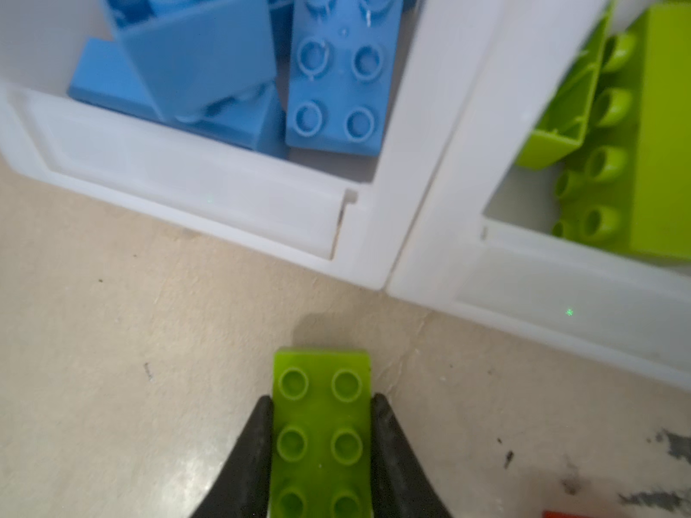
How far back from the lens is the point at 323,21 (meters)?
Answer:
0.084
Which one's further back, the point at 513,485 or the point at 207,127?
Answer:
point at 513,485
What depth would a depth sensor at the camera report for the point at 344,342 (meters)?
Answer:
0.109
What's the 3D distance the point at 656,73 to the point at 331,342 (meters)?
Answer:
0.117
